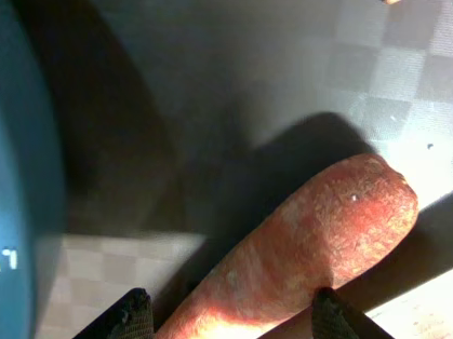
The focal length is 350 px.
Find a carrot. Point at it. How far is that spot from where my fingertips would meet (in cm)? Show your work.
Where the fingertips would meet: at (224, 306), depth ≈ 9.5 cm
Carrot: at (345, 219), depth ≈ 8.6 cm
Forward = object depth - fingertip depth = 8.6 - 9.5 = -0.9 cm
Right of the fingertips ≈ 3.0 cm
Down from the fingertips ≈ -2.5 cm
Distance = sqrt(forward^2 + right^2 + down^2) = sqrt((-0.9)^2 + 3.0^2 + (-2.5)^2) = 4.0 cm
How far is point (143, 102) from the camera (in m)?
0.10
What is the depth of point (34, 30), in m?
0.09
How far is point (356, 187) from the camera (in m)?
0.09
